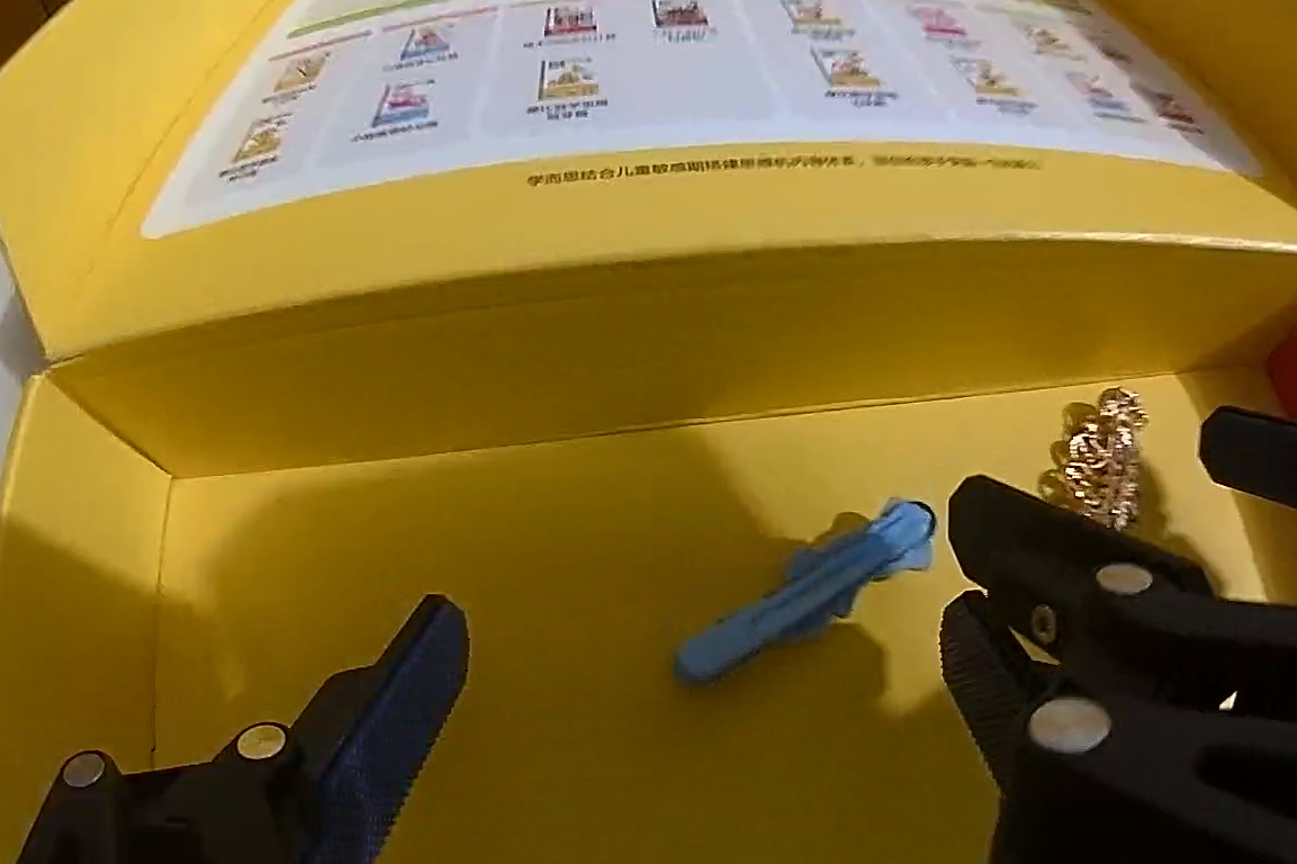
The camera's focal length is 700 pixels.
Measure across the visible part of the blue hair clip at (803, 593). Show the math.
Actual size ≈ 1.4 cm
Endpoints: (788, 566), (823, 628)
Size in the image = sqrt((823 - 788)^2 + (628 - 566)^2) = 71 px
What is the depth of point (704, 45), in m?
0.143
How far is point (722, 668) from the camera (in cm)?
11.4
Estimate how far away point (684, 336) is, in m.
0.124
